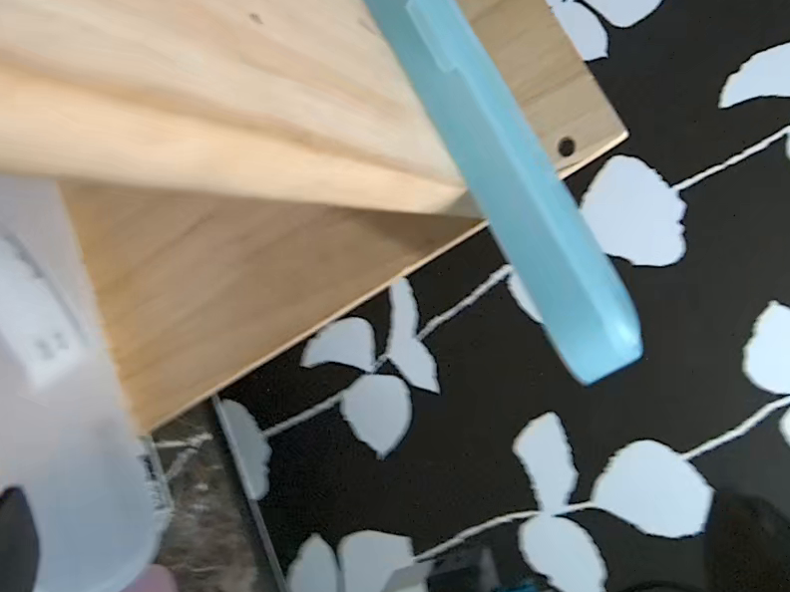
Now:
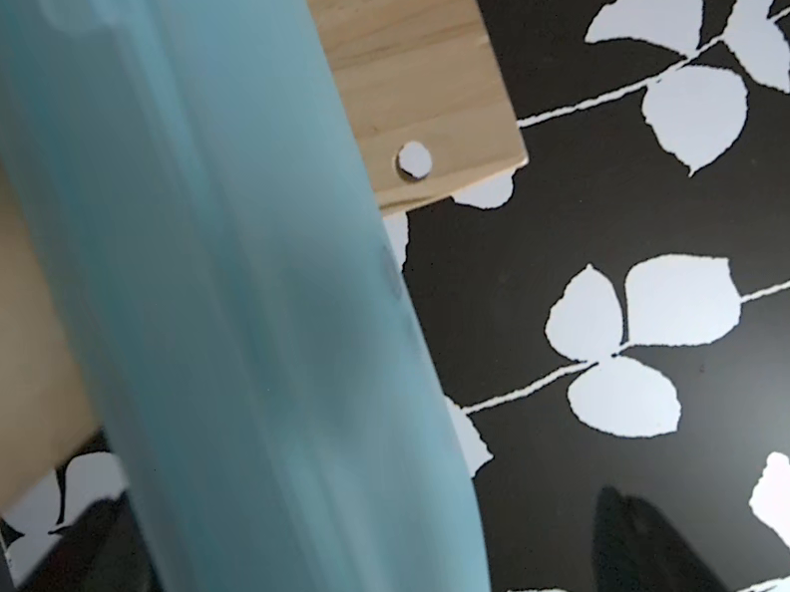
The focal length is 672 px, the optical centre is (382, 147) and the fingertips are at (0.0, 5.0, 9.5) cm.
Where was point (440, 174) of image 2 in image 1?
[581, 149]
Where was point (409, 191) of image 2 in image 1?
[566, 161]
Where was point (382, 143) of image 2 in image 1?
[546, 139]
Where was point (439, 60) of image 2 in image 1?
[570, 92]
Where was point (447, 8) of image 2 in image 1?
[570, 67]
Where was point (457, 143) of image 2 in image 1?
[587, 131]
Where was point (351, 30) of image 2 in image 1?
[521, 88]
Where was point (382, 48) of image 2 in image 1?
[539, 94]
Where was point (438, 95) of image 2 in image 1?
[573, 109]
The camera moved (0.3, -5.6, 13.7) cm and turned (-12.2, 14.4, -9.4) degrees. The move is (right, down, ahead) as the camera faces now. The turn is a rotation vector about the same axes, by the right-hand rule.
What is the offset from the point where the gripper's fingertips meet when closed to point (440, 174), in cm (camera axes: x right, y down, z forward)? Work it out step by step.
Same point in image 1: (581, 149)
Lens distortion: small
Without the rotation = (581, 149) rotated by (12.2, -14.4, 9.4) degrees = (417, 25)
Disparity in y = 25 − 174 = -149 px
Pixels from centre = 25 − 147 = -122 px
Depth = (focal length × move down − pixels from centre × move ahead) / disparity = (672 × (-5.6) − (-122) × 13.7) / (-149) = (-3763.2 − (-1671.4)) / (-149) = -2091.8 / (-149) = 14.0 cm
Right of the camera = (x − centre x) × depth / focal length = (440 − 382) × 14.0 / 672 = 1.2 cm
Down from the camera = (y − centre y) × depth / focal length = (174 − 147) × 14.0 / 672 = 0.6 cm
From the fingertips = (right, down, depth) − fingertips = (1.2, 0.6, 14.0) − (0.0, 5.0, 9.5) = (1.2, -4.4, 4.5) cm
Between the fingers? no
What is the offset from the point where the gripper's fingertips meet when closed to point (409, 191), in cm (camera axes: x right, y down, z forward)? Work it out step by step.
Same point in image 1: (566, 161)
Lens distortion: small
Without the rotation = (566, 161) rotated by (12.2, -14.4, 9.4) degrees = (401, 34)
Disparity in y = 34 − 191 = -157 px
Pixels from centre = 34 − 147 = -113 px
Depth = (focal length × move down − pixels from centre × move ahead) / disparity = (672 × (-5.6) − (-113) × 13.7) / (-157) = (-3763.2 − (-1548.1)) / (-157) = -2215.1 / (-157) = 14.1 cm
Right of the camera = (x − centre x) × depth / focal length = (409 − 382) × 14.1 / 672 = 0.6 cm
Down from the camera = (y − centre y) × depth / focal length = (191 − 147) × 14.1 / 672 = 0.9 cm
From the fingertips = (right, down, depth) − fingertips = (0.6, 0.9, 14.1) − (0.0, 5.0, 9.5) = (0.6, -4.1, 4.6) cm
Between the fingers? no
